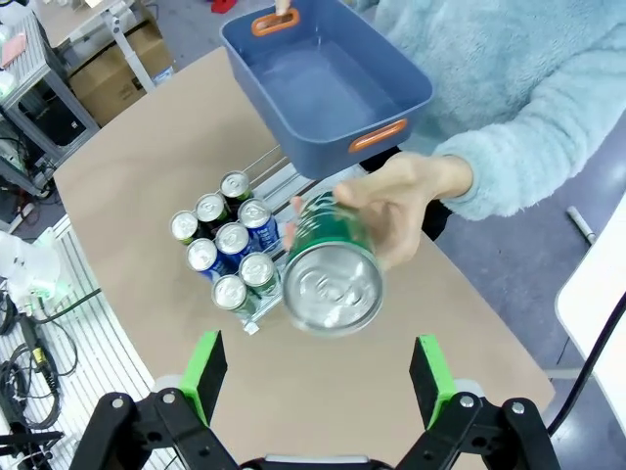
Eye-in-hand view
The blue can at pixel 255,214 is roughly 5cm across.
Of the dark-blue bin and the green can at pixel 334,274, the camera is closer to the green can.
The photo places the blue can at pixel 255,214 at a depth of 55cm.
